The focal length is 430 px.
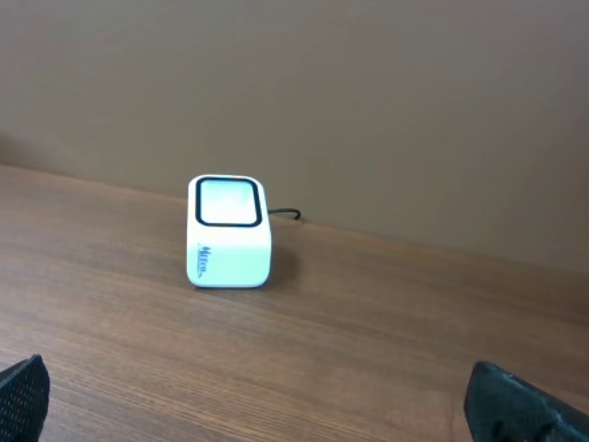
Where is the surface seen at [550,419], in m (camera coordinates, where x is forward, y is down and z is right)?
(0.072, 0.032, 0.041)

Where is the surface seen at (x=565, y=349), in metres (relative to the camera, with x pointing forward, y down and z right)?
(0.449, 0.127, 0.267)

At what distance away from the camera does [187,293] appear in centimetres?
44.8

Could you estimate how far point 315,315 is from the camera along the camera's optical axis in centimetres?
44.4

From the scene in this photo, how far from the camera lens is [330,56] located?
555mm

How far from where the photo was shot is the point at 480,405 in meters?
0.092

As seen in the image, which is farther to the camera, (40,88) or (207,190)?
(40,88)

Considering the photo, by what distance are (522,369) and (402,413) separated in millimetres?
142

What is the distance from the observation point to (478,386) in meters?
0.093

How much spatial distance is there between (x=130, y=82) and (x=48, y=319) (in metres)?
0.382

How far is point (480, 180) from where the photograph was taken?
1.910 feet

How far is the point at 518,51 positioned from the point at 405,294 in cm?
30.6

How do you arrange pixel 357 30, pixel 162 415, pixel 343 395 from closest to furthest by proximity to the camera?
pixel 162 415 < pixel 343 395 < pixel 357 30

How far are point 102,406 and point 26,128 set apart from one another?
57.5cm

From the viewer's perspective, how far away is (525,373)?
0.408m

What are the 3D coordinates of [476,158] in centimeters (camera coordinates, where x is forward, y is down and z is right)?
(57.1, -8.0, 23.0)

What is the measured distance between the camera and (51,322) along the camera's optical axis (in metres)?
0.377

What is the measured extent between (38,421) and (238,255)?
36.5 centimetres

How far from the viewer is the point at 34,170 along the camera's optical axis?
28.16 inches

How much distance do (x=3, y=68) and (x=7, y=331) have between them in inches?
19.68

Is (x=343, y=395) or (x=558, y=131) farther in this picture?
(x=558, y=131)

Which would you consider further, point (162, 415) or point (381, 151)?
point (381, 151)

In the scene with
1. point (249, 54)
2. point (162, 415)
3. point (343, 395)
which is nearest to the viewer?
point (162, 415)
